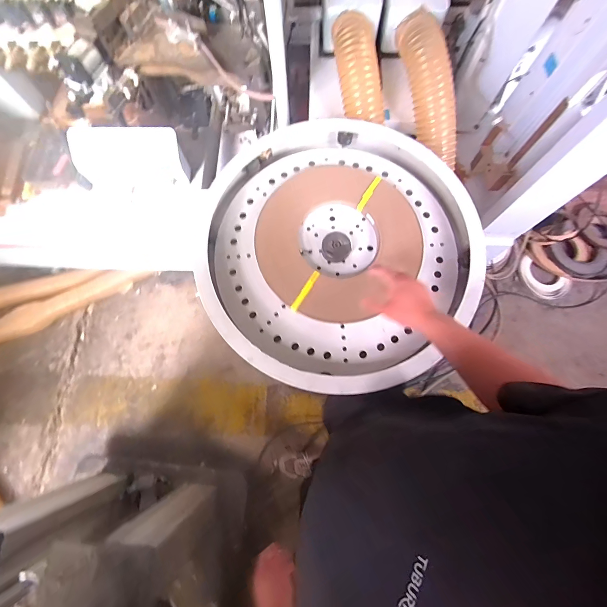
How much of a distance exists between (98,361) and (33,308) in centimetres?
44.5

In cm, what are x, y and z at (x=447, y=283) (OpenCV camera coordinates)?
(33.9, -5.2, 77.3)

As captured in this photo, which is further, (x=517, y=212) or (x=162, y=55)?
(x=517, y=212)

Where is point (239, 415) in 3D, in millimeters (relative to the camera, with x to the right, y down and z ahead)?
(-300, 517, 1552)

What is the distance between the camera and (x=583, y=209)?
158.0 cm

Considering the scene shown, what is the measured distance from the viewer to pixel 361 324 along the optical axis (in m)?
0.747

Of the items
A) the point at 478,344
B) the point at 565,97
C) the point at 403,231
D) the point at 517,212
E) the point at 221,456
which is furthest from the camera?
the point at 221,456

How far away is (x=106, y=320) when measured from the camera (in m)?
1.670

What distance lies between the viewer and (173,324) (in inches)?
66.04

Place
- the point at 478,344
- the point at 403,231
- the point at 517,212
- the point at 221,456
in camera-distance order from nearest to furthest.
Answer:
the point at 478,344, the point at 403,231, the point at 517,212, the point at 221,456

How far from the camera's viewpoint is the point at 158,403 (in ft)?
5.074

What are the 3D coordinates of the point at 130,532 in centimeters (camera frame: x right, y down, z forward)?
(-59.8, 78.3, 116.4)

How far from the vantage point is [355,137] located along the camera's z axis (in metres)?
0.862

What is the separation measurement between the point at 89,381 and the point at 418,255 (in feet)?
5.356

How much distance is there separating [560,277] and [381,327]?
1412 millimetres

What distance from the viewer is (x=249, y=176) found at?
842 millimetres

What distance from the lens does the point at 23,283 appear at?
1674 mm

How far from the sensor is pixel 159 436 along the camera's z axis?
1471 mm

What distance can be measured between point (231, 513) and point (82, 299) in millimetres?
1259

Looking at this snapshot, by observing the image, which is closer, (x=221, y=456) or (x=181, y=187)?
(x=181, y=187)

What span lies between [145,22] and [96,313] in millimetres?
1305

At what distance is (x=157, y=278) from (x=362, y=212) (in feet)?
4.203

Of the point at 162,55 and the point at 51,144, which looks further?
the point at 51,144
